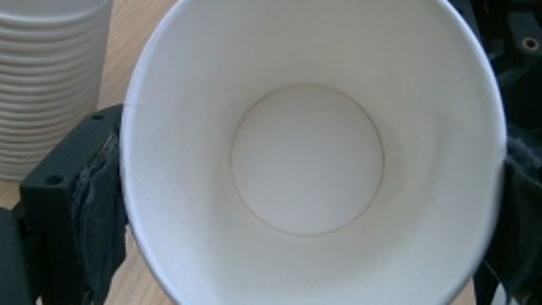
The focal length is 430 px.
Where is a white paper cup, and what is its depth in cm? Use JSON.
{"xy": [313, 132], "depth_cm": 12.8}
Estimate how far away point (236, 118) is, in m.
0.127
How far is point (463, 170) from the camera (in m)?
0.088
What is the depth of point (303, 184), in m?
0.127
